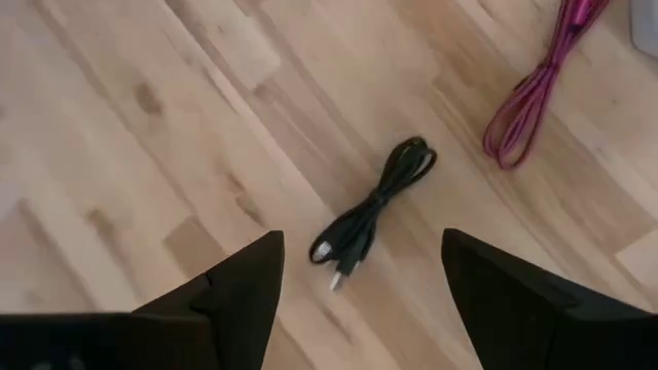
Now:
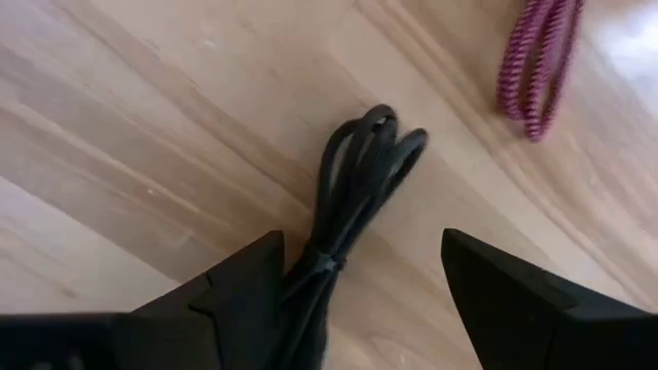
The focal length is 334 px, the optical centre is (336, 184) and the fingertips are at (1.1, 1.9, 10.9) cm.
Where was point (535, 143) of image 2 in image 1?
[513, 174]
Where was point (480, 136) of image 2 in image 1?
[479, 164]
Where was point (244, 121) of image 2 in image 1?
[354, 126]
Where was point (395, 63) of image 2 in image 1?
[436, 122]
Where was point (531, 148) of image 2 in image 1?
[510, 176]
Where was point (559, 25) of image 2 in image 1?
[529, 110]
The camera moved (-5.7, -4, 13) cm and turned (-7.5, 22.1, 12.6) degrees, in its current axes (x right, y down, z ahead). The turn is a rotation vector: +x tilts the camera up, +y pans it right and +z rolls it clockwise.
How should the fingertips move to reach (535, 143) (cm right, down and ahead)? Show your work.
In image 1: (513, 174)
Lens distortion: small
With the camera's turn undone = (513, 174) rotated by (7.5, -22.1, -12.6) degrees = (362, 112)
Parallax in x = 362 − 535 = -173 px
Pixels from centre = 362 − 336 = 26 px
Depth = (focal length × move right − pixels from centre × move ahead) / parallax = (334 × (-5.7) − 26 × 13) / (-173) = (-1903.8 − 338) / (-173) = -2241.8 / (-173) = 13.0 cm
Right of the camera = (x − centre x) × depth / focal length = (535 − 336) × 13.0 / 334 = 7.7 cm
Down from the camera = (y − centre y) × depth / focal length = (143 − 184) × 13.0 / 334 = -1.6 cm
Offset = (right, down, depth) − fingertips = (7.7, -1.6, 13.0) − (1.1, 1.9, 10.9) = (6.6, -3.5, 2.1) cm
Between the fingers? no
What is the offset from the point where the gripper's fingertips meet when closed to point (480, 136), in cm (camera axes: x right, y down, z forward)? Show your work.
In image 1: (479, 164)
Lens distortion: small
With the camera's turn undone = (479, 164) rotated by (7.5, -22.1, -12.6) degrees = (333, 107)
Parallax in x = 333 − 480 = -147 px
Pixels from centre = 333 − 336 = -3 px
Depth = (focal length × move right − pixels from centre × move ahead) / parallax = (334 × (-5.7) − (-3) × 13) / (-147) = (-1903.8 − (-39)) / (-147) = -1864.8 / (-147) = 12.7 cm
Right of the camera = (x − centre x) × depth / focal length = (480 − 336) × 12.7 / 334 = 5.5 cm
Down from the camera = (y − centre y) × depth / focal length = (136 − 184) × 12.7 / 334 = -1.8 cm
Offset = (right, down, depth) − fingertips = (5.5, -1.8, 12.7) − (1.1, 1.9, 10.9) = (4.4, -3.7, 1.8) cm
Between the fingers? no
